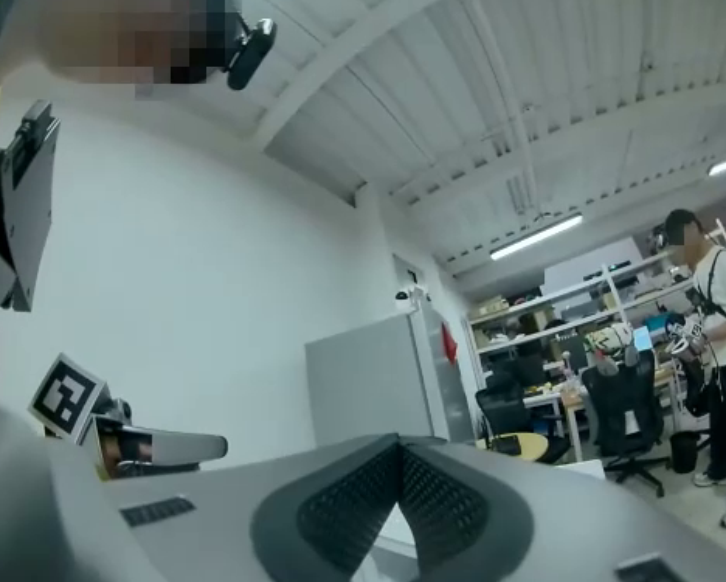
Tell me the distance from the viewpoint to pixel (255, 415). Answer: Approx. 82.3 cm
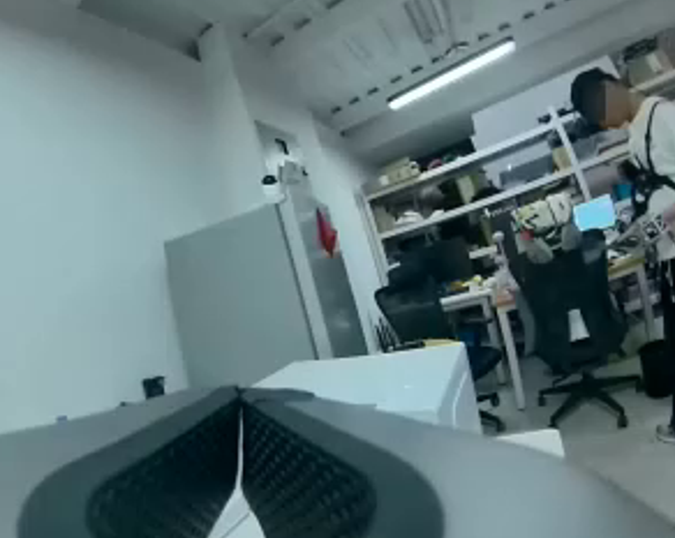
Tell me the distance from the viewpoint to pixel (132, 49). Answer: Approx. 136.5 cm
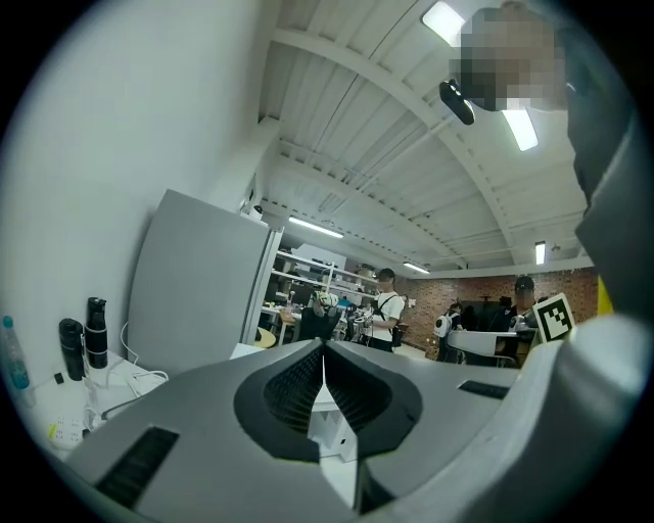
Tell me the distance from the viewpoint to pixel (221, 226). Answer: Approx. 55.4 cm
